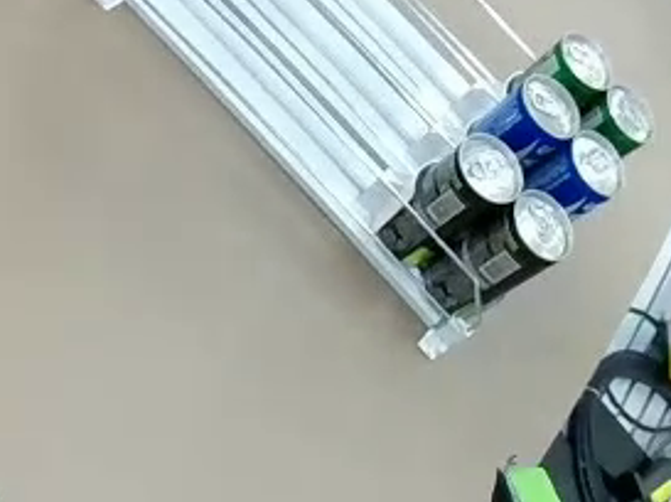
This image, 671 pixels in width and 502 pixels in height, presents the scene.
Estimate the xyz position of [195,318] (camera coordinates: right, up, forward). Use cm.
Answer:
(-9.2, -4.5, 58.5)

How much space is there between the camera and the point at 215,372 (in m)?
0.577

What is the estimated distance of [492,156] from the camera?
1.958 feet

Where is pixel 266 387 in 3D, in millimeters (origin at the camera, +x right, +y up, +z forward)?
(-45, -91, 591)

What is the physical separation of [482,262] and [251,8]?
0.279 metres

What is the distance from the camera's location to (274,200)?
0.651 m

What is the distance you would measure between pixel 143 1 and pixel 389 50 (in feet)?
0.729

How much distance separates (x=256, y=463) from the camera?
0.567m

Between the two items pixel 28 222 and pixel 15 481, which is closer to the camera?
pixel 15 481

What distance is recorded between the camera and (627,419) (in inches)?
37.46

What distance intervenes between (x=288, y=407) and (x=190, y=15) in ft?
1.011

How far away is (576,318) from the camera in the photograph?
29.90 inches

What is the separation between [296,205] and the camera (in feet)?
2.162

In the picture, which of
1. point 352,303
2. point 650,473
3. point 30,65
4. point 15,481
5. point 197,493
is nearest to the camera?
point 15,481

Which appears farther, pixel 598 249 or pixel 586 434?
pixel 586 434

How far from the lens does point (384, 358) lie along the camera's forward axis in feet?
2.124

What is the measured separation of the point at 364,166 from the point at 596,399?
40.6 cm

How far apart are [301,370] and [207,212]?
128mm

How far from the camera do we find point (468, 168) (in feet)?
1.909

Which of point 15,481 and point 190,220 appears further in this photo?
point 190,220

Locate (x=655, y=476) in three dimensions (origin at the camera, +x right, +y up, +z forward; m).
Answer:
(0.342, -0.232, 0.881)

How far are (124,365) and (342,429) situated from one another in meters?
0.160

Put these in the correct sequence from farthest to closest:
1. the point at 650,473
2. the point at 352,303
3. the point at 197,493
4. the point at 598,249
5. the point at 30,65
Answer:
the point at 650,473
the point at 598,249
the point at 352,303
the point at 30,65
the point at 197,493
